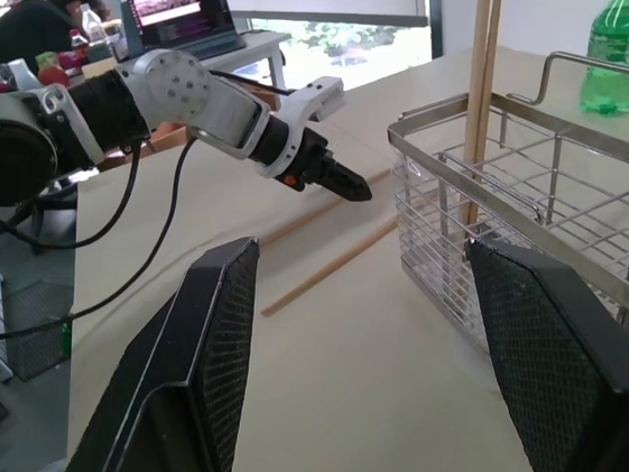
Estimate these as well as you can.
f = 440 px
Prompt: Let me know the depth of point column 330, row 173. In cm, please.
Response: 45.9

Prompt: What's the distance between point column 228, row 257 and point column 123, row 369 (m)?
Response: 0.028

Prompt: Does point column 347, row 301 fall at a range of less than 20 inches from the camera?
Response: yes

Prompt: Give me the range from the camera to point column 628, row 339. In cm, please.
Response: 6.3

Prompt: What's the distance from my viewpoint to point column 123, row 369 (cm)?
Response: 6.1

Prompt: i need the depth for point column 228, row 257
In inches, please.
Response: 3.2

